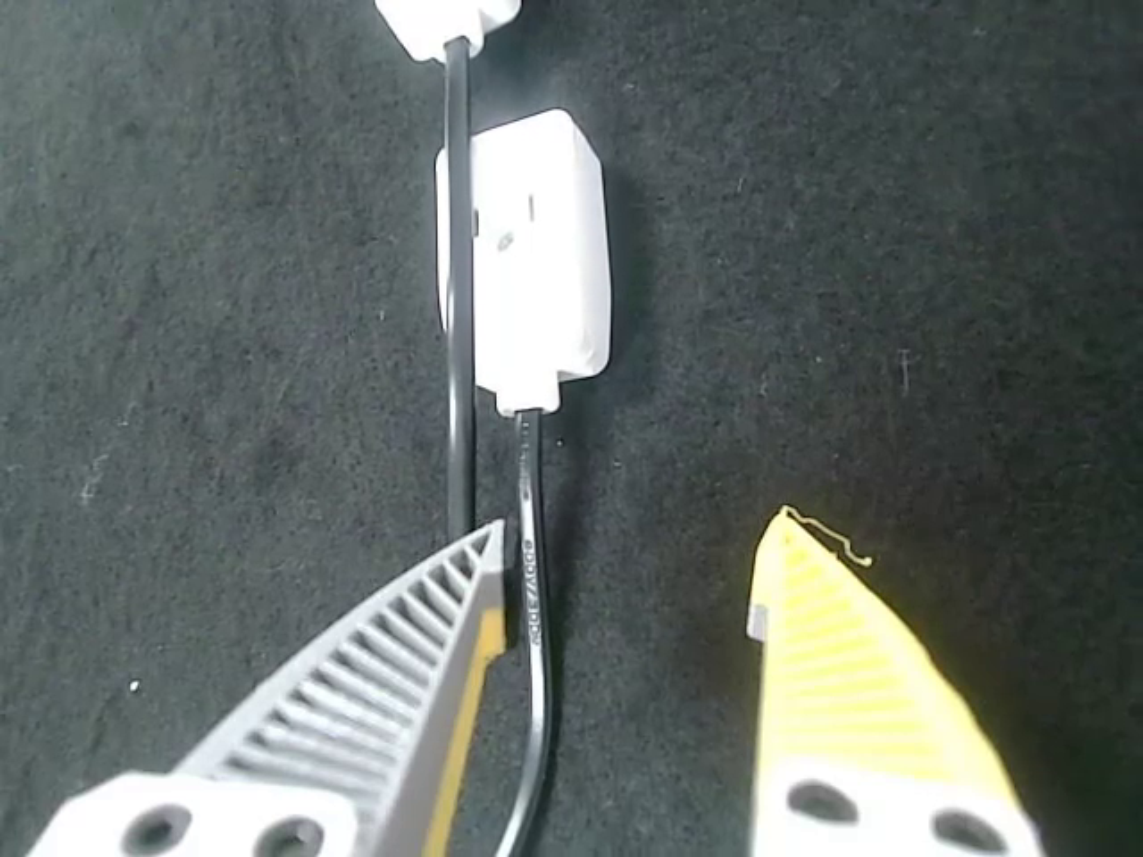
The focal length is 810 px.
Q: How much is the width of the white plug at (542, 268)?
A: 26 mm
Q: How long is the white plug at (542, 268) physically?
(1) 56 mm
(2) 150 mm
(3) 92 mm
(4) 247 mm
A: 1
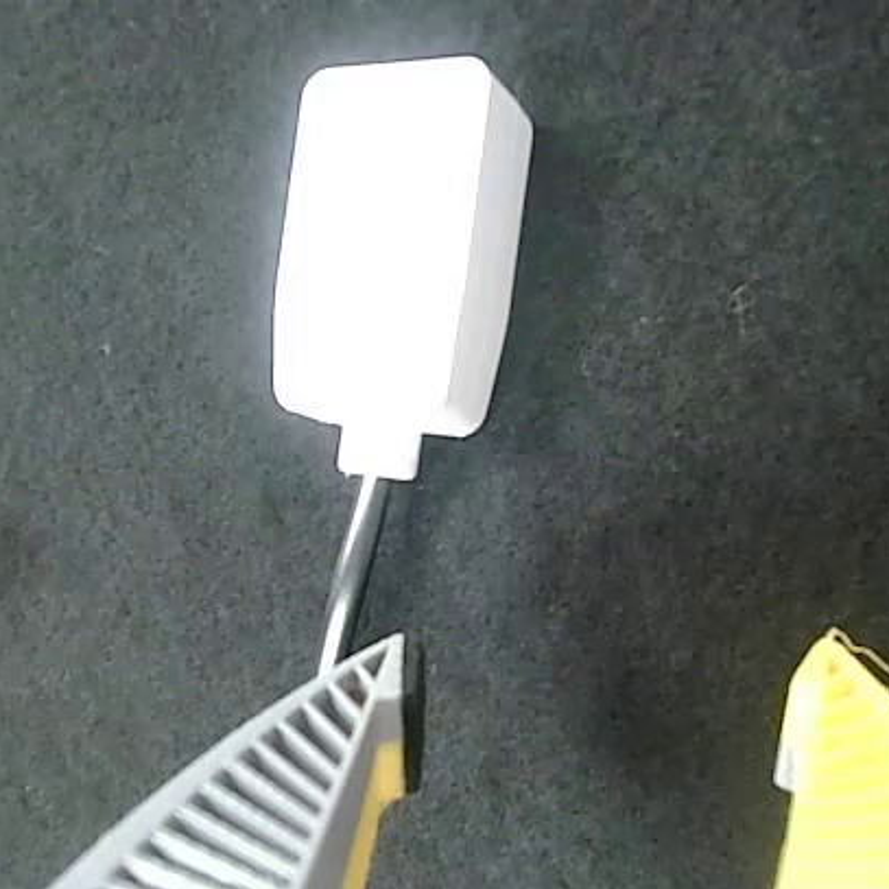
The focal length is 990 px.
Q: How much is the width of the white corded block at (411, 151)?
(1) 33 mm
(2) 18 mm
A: 1
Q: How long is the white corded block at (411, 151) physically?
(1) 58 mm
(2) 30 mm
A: 1
